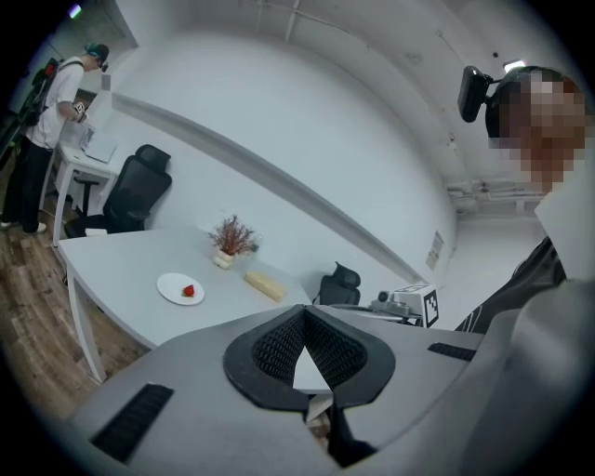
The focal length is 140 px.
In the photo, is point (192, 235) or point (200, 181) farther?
point (200, 181)

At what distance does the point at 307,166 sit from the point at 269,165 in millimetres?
303

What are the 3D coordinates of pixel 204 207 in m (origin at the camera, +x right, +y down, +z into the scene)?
(-0.796, -0.250, 1.016)

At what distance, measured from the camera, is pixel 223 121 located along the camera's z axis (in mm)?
835

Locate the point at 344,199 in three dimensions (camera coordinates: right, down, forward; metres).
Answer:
(0.378, -0.333, 1.156)

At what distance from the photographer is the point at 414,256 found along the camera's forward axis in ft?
4.948

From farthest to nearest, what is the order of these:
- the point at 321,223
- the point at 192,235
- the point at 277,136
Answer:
the point at 321,223 > the point at 277,136 > the point at 192,235

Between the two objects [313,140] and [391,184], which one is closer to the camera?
[313,140]

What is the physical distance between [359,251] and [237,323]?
149.9cm

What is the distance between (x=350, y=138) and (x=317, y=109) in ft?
1.334

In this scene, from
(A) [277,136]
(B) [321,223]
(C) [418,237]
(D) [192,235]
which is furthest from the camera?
(C) [418,237]

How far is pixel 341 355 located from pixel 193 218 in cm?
132.9

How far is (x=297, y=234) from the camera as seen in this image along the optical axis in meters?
1.235

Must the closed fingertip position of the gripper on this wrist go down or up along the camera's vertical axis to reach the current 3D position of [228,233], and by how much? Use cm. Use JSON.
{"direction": "up", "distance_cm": 7.4}

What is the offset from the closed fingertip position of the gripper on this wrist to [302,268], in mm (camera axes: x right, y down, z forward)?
(12, 227, 1171)

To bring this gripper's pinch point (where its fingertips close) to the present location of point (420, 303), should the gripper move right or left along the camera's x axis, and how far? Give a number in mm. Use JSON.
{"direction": "right", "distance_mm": 162}

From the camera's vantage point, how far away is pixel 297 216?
1.215 m

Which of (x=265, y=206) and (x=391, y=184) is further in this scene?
(x=391, y=184)

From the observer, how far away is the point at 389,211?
1.309 meters

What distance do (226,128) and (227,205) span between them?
621 mm

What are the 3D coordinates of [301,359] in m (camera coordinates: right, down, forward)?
(0.004, 0.375, 0.354)

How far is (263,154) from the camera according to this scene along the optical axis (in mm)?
949

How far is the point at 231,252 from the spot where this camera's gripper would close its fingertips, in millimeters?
669

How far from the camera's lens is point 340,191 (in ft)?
3.740

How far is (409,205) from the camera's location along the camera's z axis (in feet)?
4.573

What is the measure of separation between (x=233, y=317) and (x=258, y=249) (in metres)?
0.807

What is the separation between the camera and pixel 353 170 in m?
1.154
